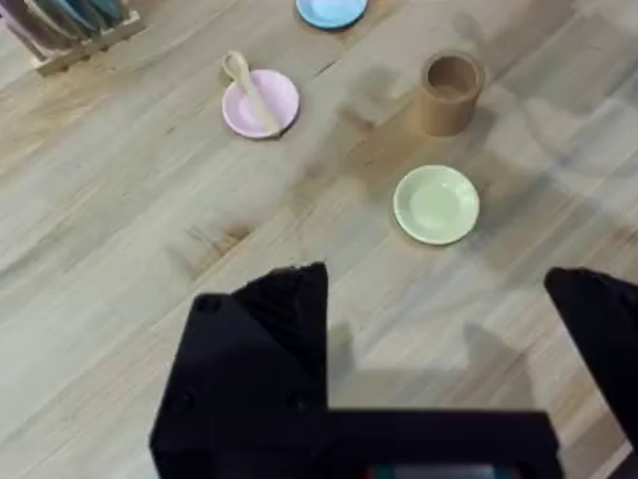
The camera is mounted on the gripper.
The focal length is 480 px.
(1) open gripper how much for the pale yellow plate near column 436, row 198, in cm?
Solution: About 7.9 cm.
